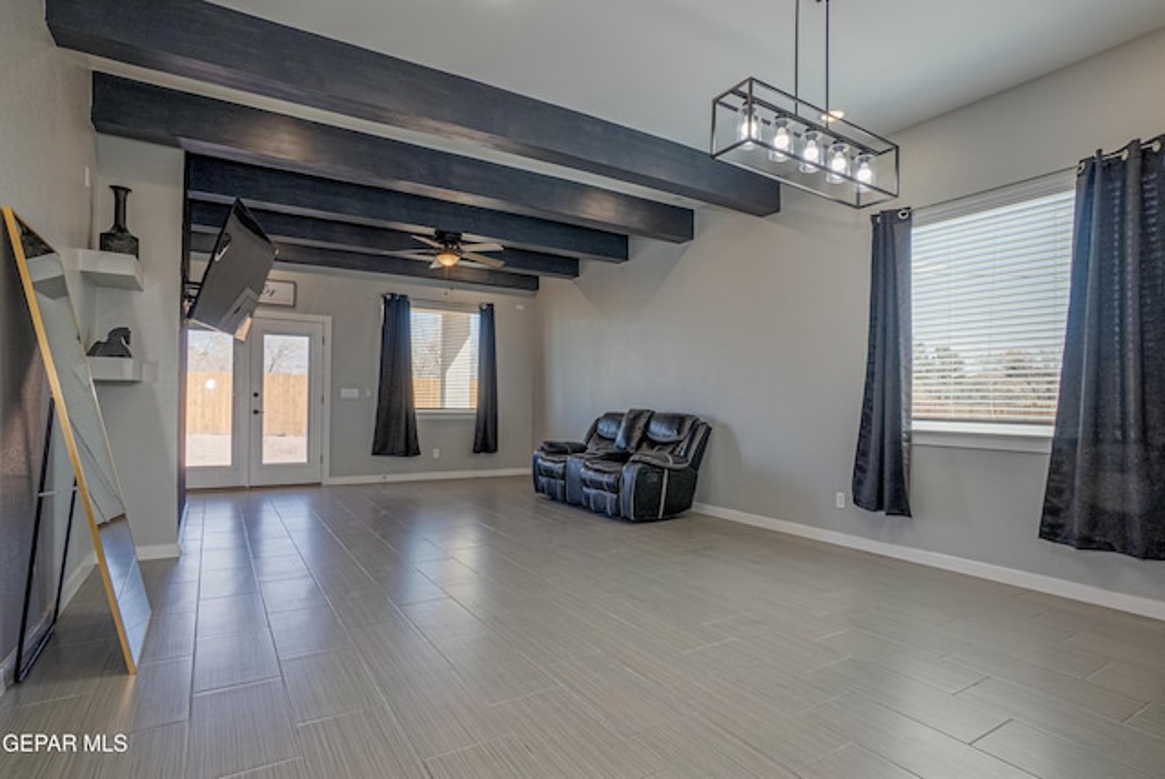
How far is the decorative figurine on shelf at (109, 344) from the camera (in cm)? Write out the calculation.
Edges: (87, 351), (131, 351)
True size ≈ 26.4 cm
Size in the image = 131 − 87 = 44 px
Focal length ≈ 600 px
Depth = focal length × true size ÷ size in the image = 600 × 26.4 ÷ 44 = 360.0 cm
